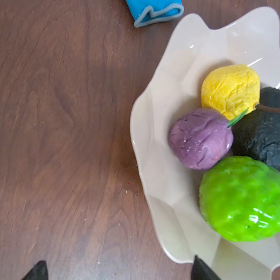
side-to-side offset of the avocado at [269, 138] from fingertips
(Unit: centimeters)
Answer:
Just about 15.5 cm right.
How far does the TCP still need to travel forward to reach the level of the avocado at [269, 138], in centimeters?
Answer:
Around 12.0 cm forward.
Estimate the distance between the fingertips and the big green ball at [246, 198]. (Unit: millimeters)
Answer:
It's 129 mm.
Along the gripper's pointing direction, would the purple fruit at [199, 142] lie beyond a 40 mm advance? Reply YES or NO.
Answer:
YES
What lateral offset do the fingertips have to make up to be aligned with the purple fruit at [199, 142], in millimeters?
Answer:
Around 75 mm right.
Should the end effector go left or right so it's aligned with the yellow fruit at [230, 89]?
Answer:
Right, as far as I can tell.
